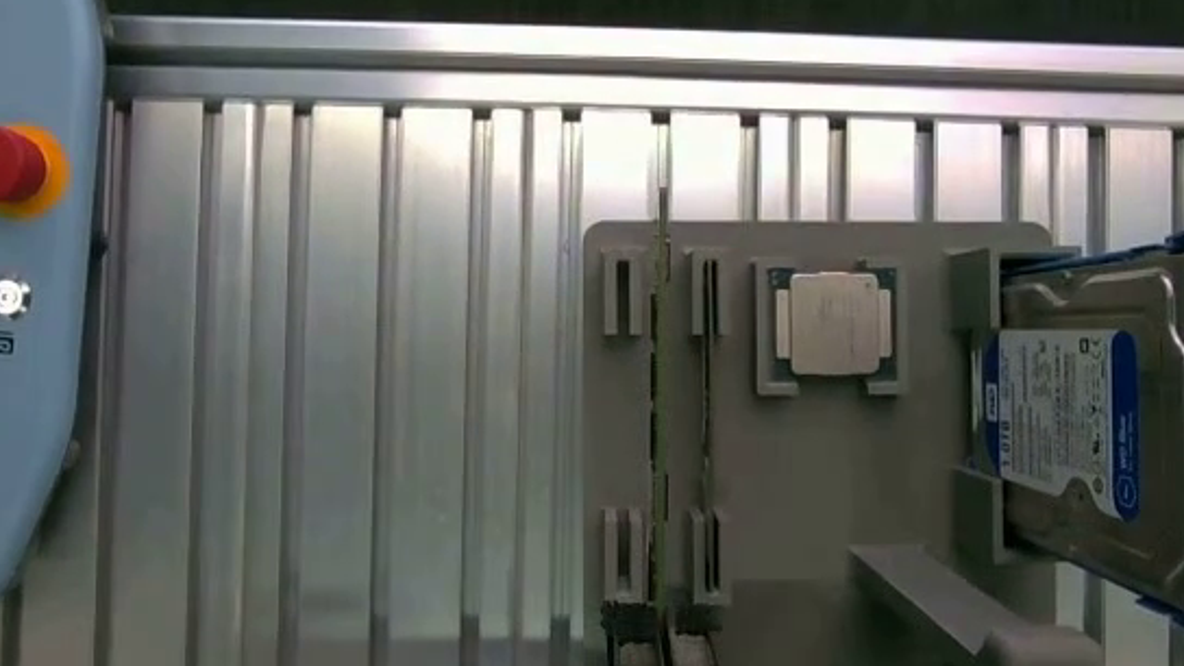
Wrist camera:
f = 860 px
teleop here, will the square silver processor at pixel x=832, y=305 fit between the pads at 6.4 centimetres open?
Yes.
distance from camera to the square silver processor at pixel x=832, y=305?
Looks like 14.2 inches.
